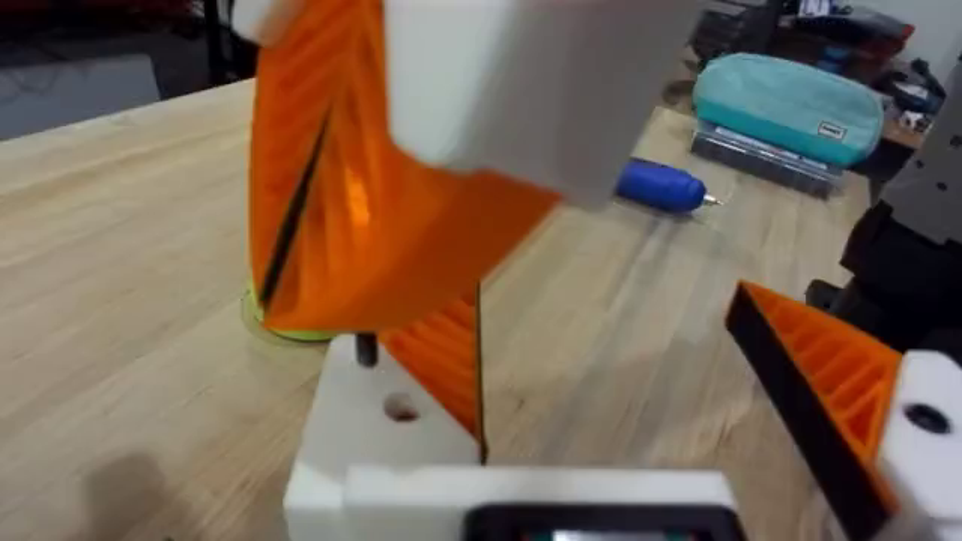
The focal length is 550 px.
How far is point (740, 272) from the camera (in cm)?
54.2
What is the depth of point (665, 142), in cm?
79.1
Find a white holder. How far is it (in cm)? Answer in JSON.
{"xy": [390, 442], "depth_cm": 11.0}
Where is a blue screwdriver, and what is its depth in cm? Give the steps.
Pixel: (659, 184)
Edge pixels: (662, 210), (676, 168)
Apparent span = sqrt((676 - 662)**2 + (210 - 168)**2) = 44 px
Actual span ~ 4.7 cm
Depth = focal length * actual span / apparent span = 550 * 4.7 / 44 = 58.8 cm
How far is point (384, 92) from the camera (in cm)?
9.8
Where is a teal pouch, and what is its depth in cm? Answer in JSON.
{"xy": [789, 98], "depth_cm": 72.9}
